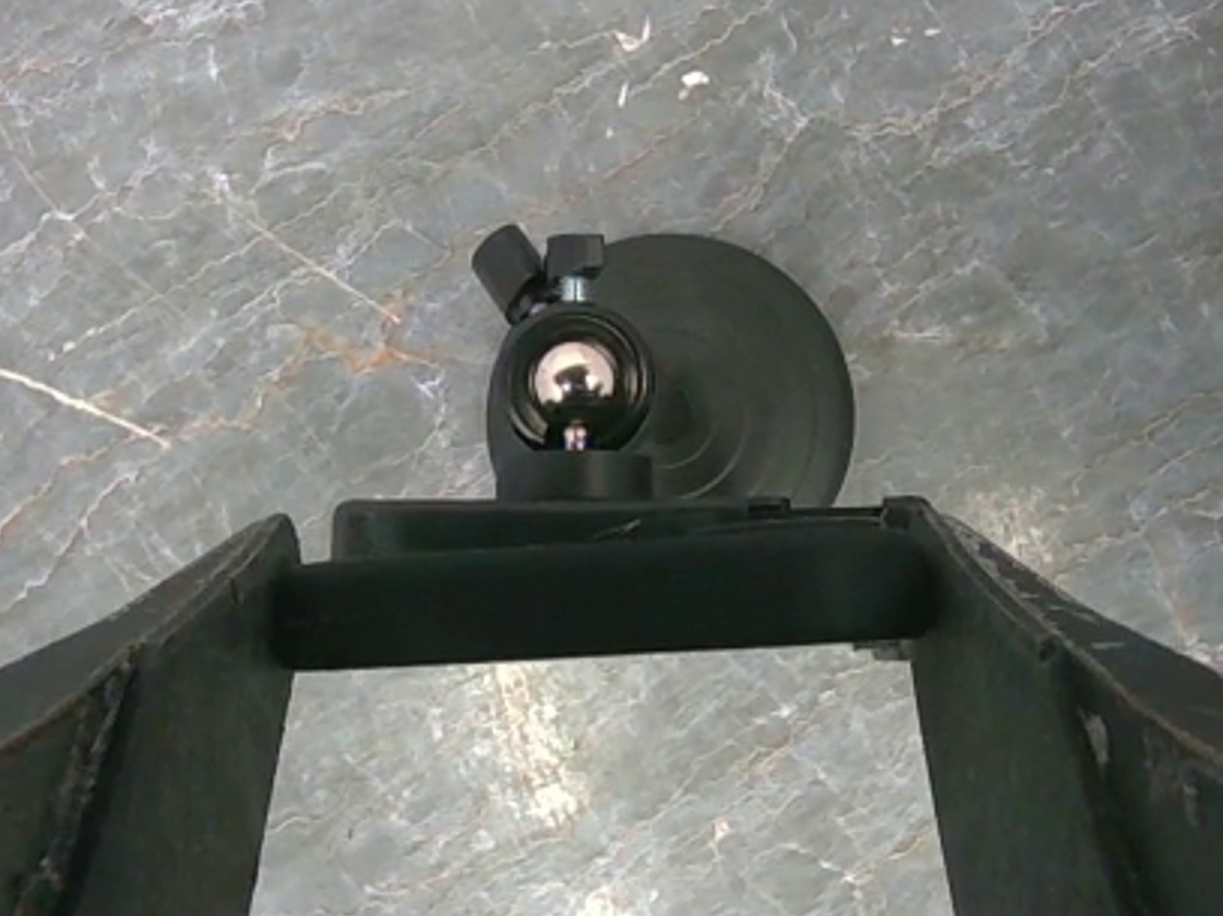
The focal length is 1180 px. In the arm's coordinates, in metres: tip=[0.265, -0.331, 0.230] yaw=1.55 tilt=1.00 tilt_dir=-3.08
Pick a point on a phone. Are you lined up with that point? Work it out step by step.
Phone: at (605, 587)
Spot straight below the gripper: (608, 551)
Error right in the image: about 0.003 m
Error up in the image: about -0.004 m
Image right, in the arm's axes = (cos(yaw), sin(yaw)) = (cos(1.55), sin(1.55)) = (0.021, 1.000)
Image up, in the arm's axes = (-sin(yaw), cos(yaw)) = (-1.000, 0.021)
Move = error right * image right + error up * image up = 0.003 * (0.021, 1.000) + (-0.004) * (-1.000, 0.021) = (0.004, 0.003) m
Goal = tip + move = (0.265, -0.331) + (0.004, 0.003) = (0.269, -0.328) m
Distance to move = sqrt(0.004^2 + 0.003^2) = 0.005 m
Lined up (within 0.02 m)? 0.005 < 0.02, so yes
